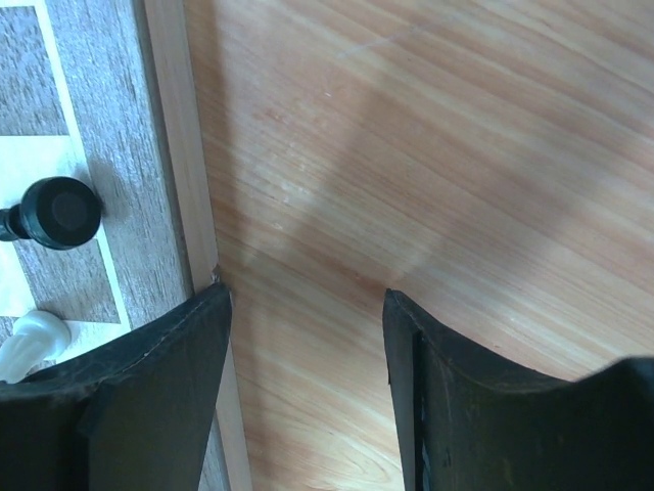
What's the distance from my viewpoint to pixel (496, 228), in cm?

About 13.6 centimeters

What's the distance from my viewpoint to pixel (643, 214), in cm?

About 12.8 centimeters

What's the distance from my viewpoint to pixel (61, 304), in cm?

About 16.2 centimeters

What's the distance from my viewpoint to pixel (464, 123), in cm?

About 12.4 centimeters

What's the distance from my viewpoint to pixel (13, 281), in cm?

About 16.1 centimeters

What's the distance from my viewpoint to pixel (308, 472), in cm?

About 19.8 centimeters

